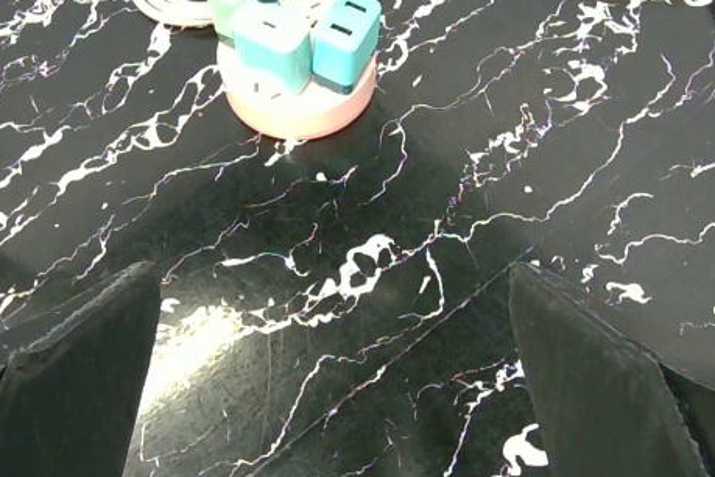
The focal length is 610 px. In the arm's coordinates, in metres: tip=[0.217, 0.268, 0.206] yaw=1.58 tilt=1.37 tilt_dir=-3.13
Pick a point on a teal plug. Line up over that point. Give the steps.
Teal plug: at (349, 30)
Spot straight below the gripper: (346, 412)
Offset right in the image ≈ 0.006 m
Offset up in the image ≈ 0.186 m
Image right, in the arm's axes = (cos(yaw), sin(yaw)) = (cos(1.58), sin(1.58)) = (-0.009, 1.000)
Image up, in the arm's axes = (-sin(yaw), cos(yaw)) = (-1.000, -0.009)
Move = offset right × image right + offset up × image up = 0.006 × (-0.009, 1.000) + 0.186 × (-1.000, -0.009) = (-0.186, 0.004) m
Goal = tip + move = (0.217, 0.268) + (-0.186, 0.004) = (0.031, 0.272) m
Distance to move = √((-0.186)² + 0.004²) = 0.186 m
Lined up before the move (within 0.02 m)? 0.186 ≥ 0.02, so no
